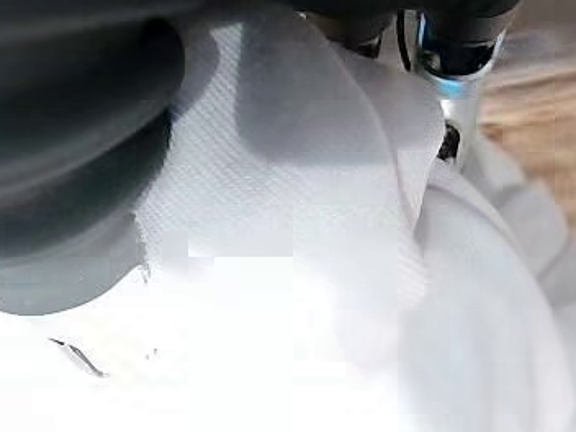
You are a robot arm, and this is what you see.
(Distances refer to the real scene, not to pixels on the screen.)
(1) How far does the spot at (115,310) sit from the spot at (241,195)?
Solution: 4.0 cm
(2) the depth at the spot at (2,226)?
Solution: 7.4 cm
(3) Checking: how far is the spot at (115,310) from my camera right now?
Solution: 9.9 cm
